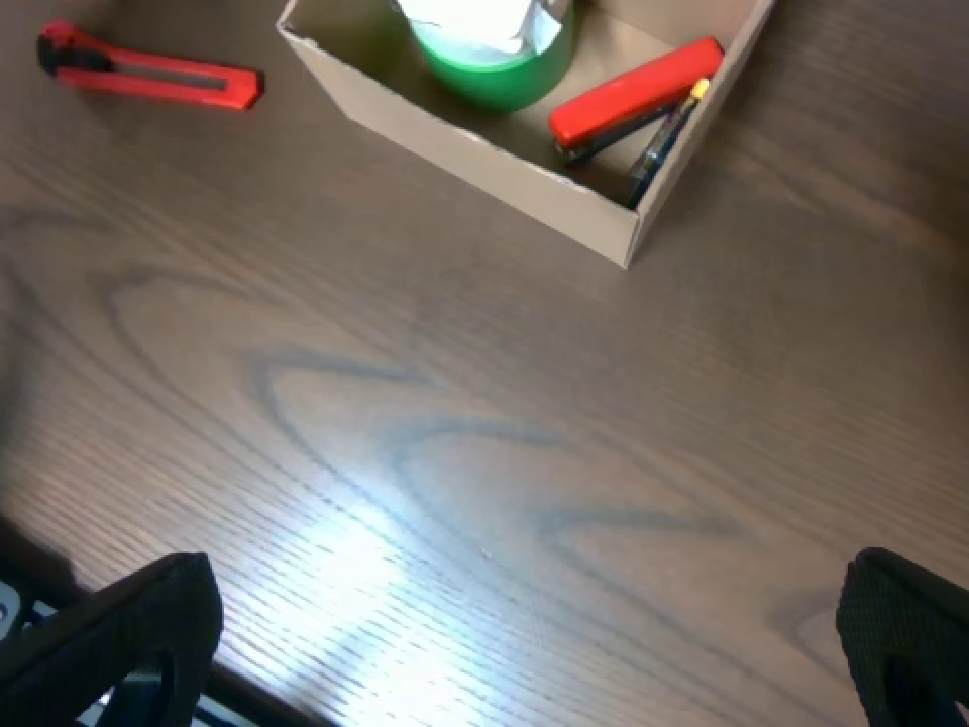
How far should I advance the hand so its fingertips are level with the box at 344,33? 30.6 centimeters.
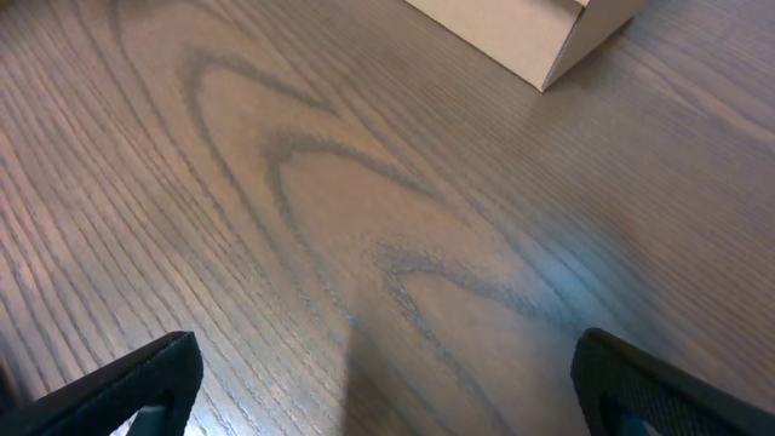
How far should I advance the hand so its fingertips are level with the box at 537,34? 18.4 centimeters.
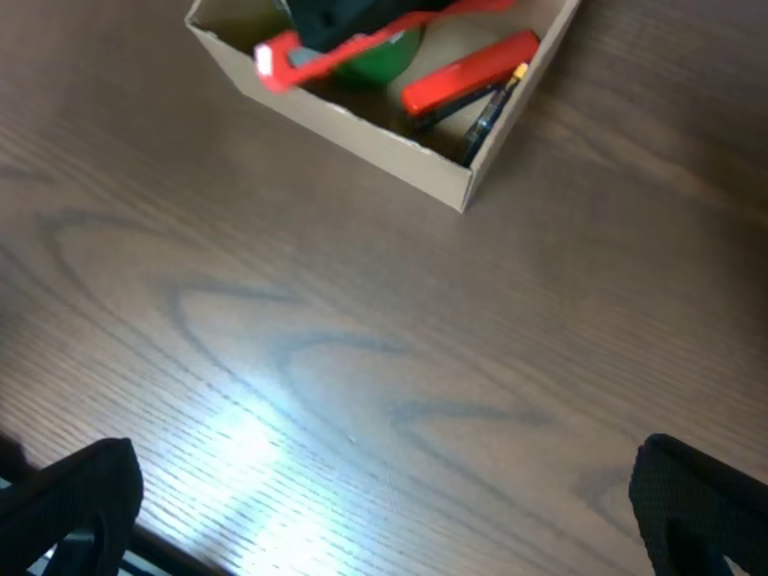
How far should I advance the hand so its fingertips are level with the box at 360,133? 24.7 centimeters.
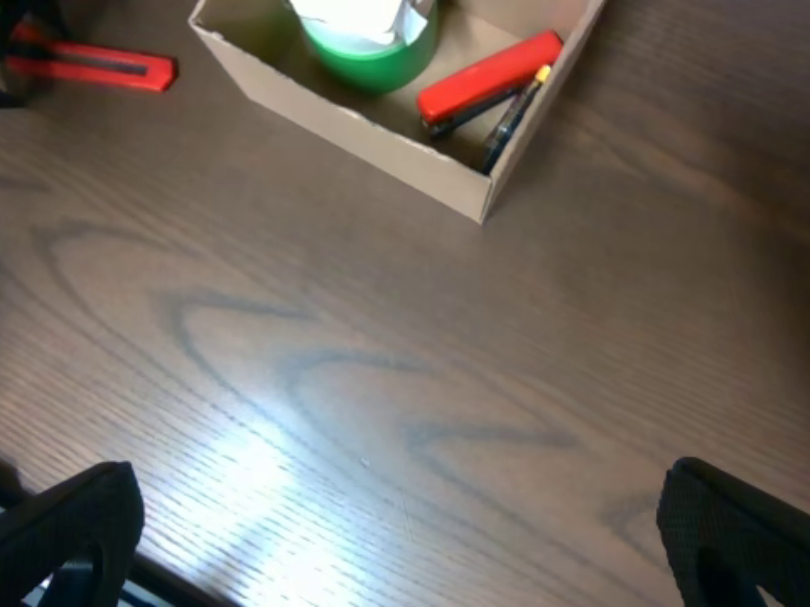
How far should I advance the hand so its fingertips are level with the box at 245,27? 30.6 centimeters.
